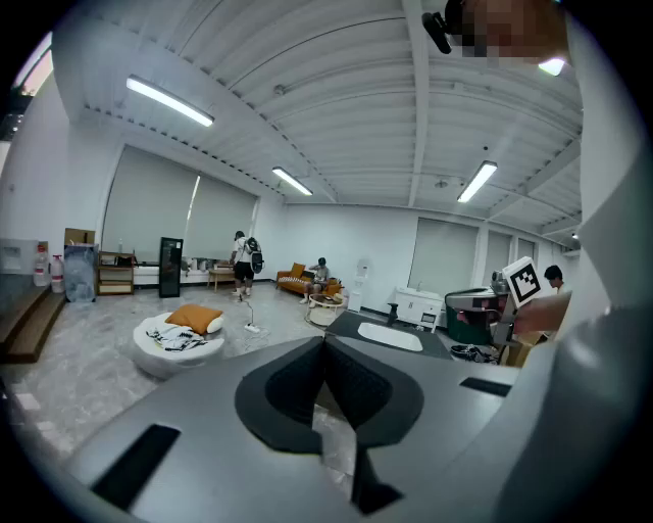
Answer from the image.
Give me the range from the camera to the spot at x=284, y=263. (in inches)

The spot at x=284, y=263 is at a depth of 187.5 in.

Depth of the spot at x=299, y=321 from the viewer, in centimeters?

The z-distance from the camera to the spot at x=299, y=321 is 255.0 cm.

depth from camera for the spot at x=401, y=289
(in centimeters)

Along the camera's viewing axis, the spot at x=401, y=289 is 310.3 cm out.

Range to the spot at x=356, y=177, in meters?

Seen from the camera, the spot at x=356, y=177 lies at a depth of 2.874 m.

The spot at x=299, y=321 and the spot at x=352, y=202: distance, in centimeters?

Between the spot at x=299, y=321 and the spot at x=352, y=202, the distance is 308.7 cm.

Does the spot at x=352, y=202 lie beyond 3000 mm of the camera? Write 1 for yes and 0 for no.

1

